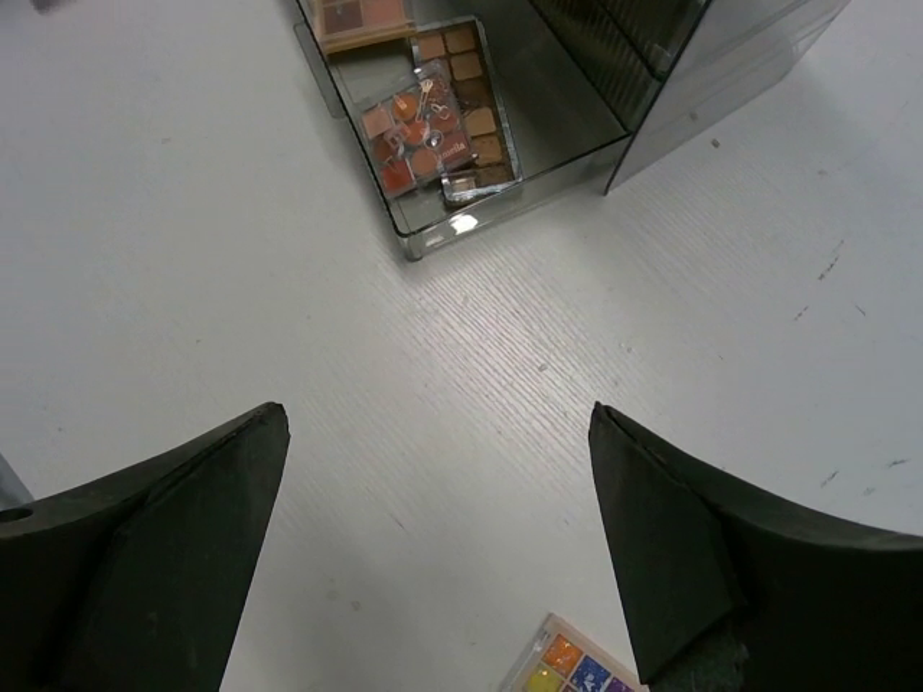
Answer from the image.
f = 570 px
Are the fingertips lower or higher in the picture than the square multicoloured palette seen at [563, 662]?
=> higher
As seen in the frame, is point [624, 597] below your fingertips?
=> yes
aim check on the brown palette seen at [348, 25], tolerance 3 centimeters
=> no
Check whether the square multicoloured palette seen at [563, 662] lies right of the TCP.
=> yes
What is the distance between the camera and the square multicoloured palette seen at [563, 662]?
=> about 32.1 centimeters
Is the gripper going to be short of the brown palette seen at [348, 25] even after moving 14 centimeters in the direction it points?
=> yes
